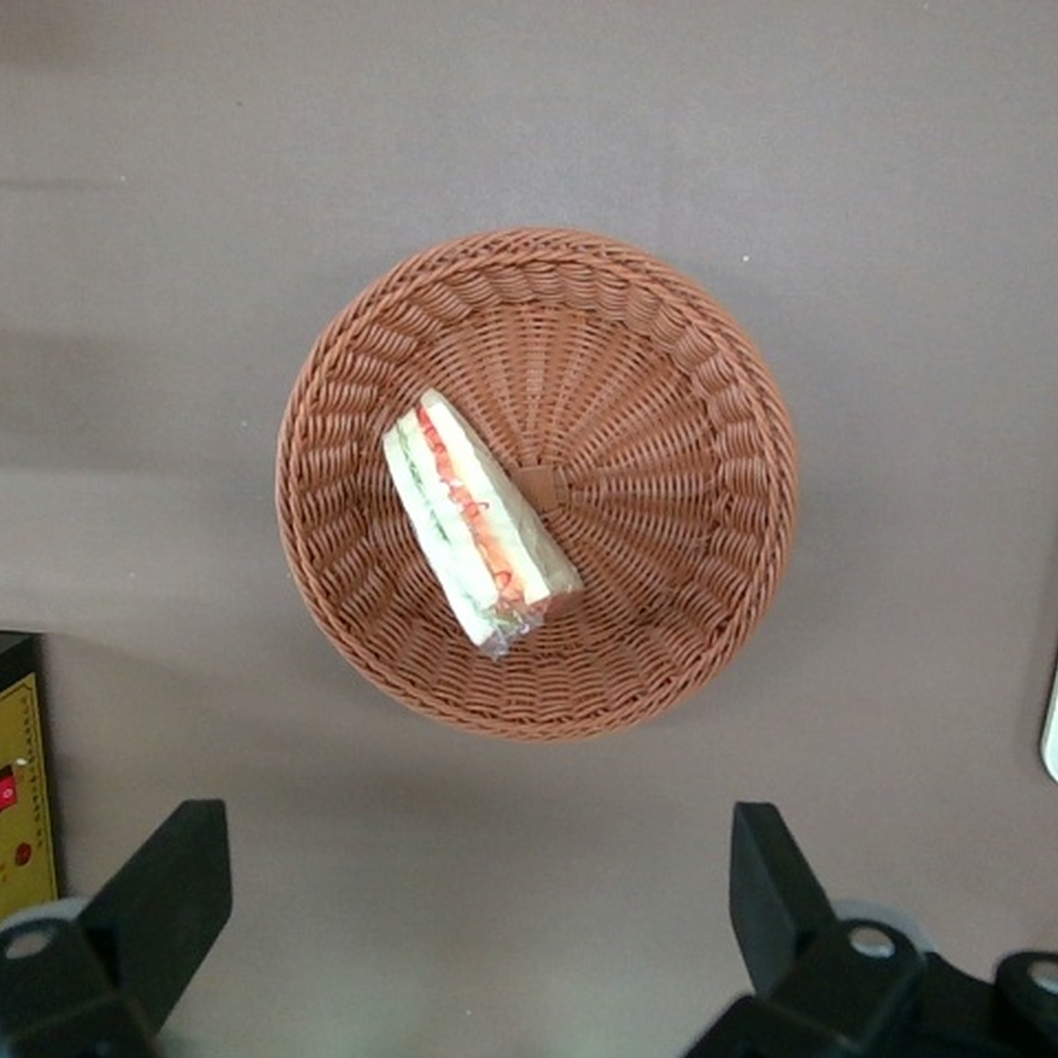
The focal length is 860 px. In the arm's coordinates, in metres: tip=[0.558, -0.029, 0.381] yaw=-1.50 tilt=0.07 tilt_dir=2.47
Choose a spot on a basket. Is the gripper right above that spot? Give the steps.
Basket: pixel (677, 439)
Going straight down, the gripper lands at: (554, 496)
Error right in the picture ≈ 0.074 m
Error up in the picture ≈ 0.034 m
Picture right, in the arm's axes = (cos(yaw), sin(yaw)) = (cos(-1.50), sin(-1.50)) = (0.071, -0.997)
Picture up, in the arm's axes = (-sin(yaw), cos(yaw)) = (0.997, 0.071)
Move = error right × picture right + error up × picture up = 0.074 × (0.071, -0.997) + 0.034 × (0.997, 0.071) = (0.039, -0.071) m
Target = tip + move = (0.558, -0.029) + (0.039, -0.071) = (0.597, -0.100) m
Distance to move = √(0.039² + (-0.071)²) = 0.081 m
Lined up (within 0.02 m)? 0.081 ≥ 0.02, so no
